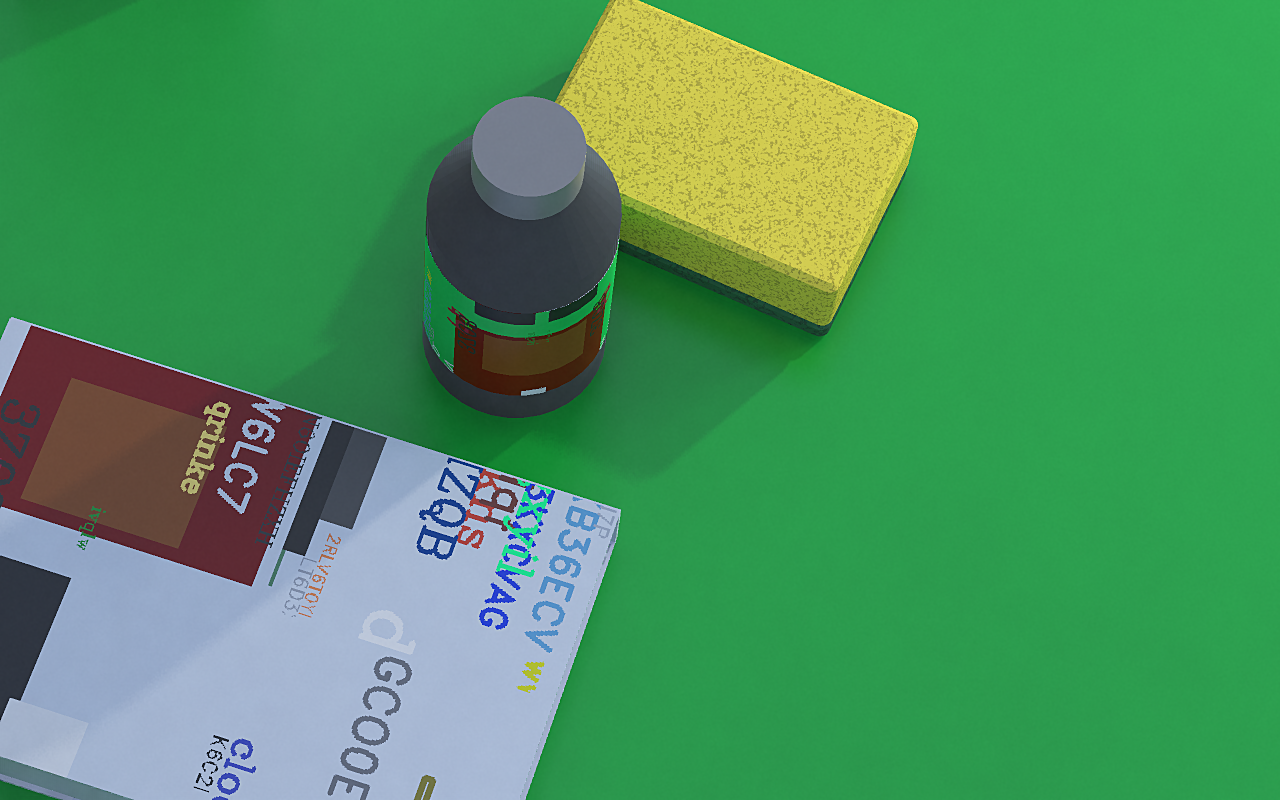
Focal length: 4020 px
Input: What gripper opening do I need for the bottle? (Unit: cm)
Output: About 5.1 cm
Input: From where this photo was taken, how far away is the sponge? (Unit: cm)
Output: About 114.6 cm
